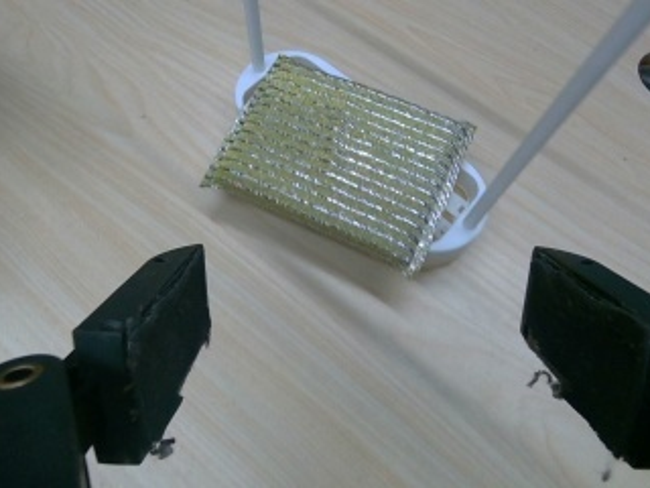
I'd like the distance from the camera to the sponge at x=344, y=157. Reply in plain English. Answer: The sponge at x=344, y=157 sits 9.1 in from the camera.
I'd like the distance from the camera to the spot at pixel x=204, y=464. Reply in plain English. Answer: The spot at pixel x=204, y=464 sits 8.3 in from the camera.
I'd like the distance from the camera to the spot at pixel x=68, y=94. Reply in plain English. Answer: The spot at pixel x=68, y=94 sits 11.5 in from the camera.
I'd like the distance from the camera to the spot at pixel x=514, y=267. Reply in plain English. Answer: The spot at pixel x=514, y=267 sits 10.0 in from the camera.
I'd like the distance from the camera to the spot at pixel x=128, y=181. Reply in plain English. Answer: The spot at pixel x=128, y=181 sits 10.6 in from the camera.
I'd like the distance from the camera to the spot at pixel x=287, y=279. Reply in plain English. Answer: The spot at pixel x=287, y=279 sits 9.7 in from the camera.
